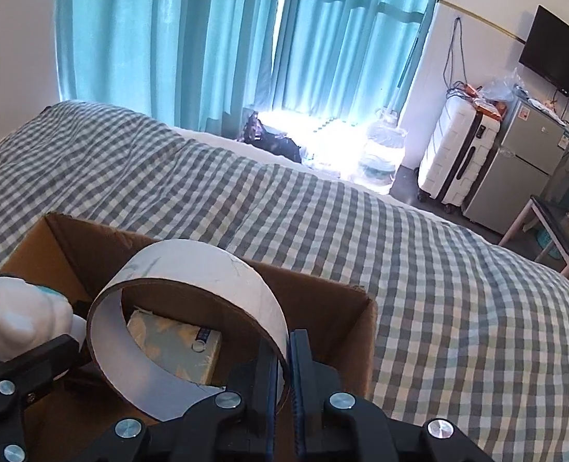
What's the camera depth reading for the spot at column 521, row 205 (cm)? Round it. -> 149 centimetres.
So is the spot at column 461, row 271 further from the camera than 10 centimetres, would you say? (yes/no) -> Yes.
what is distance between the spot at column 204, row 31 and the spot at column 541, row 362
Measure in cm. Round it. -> 144 centimetres.
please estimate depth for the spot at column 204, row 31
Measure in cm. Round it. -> 112 centimetres.
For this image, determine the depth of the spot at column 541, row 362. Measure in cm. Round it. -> 19 centimetres.
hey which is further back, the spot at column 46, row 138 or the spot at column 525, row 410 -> The spot at column 46, row 138.
